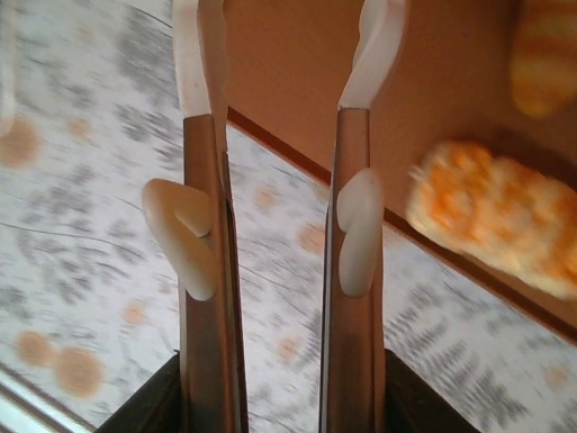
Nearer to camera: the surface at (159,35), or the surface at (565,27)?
the surface at (565,27)
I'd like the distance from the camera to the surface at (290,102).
approximately 0.290 meters
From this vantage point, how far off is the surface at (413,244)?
approximately 0.293 meters
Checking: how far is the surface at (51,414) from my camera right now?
approximately 0.330 meters
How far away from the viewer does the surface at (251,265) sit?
approximately 0.305 meters
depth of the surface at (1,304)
approximately 0.329 meters
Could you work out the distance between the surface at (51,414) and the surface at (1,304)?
approximately 0.094 meters
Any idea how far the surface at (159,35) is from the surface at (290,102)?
approximately 0.103 meters
